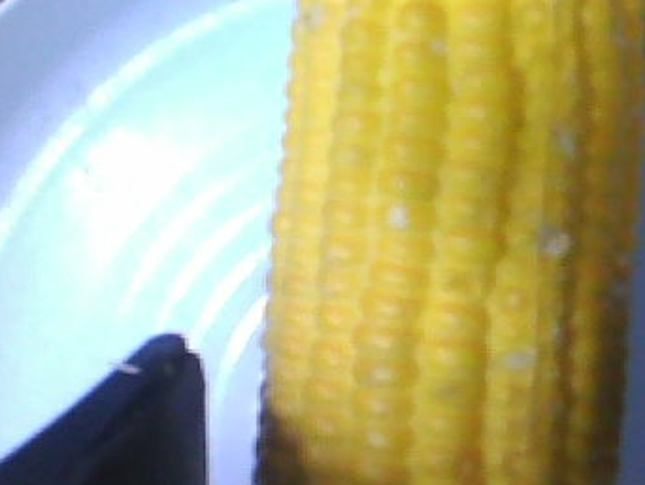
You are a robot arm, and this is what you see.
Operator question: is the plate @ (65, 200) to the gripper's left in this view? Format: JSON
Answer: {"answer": true}
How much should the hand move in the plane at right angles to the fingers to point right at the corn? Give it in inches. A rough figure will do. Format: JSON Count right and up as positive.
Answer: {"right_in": 0, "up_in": 1}
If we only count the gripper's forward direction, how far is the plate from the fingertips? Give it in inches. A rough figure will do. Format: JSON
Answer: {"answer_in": 2}
